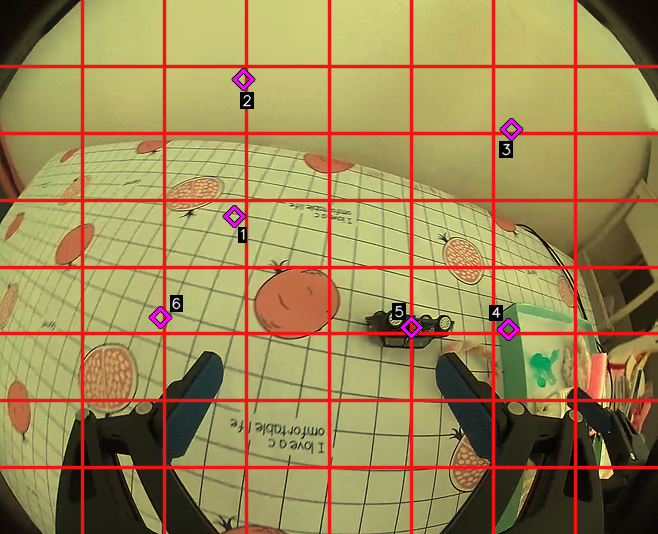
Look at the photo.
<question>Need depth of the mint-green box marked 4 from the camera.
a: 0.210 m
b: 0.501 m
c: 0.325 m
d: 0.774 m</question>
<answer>a</answer>
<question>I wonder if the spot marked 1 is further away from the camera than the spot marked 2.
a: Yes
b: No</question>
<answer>b</answer>
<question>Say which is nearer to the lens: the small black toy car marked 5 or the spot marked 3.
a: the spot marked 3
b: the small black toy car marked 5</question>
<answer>b</answer>
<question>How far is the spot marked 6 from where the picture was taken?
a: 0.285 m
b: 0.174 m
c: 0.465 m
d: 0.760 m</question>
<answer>b</answer>
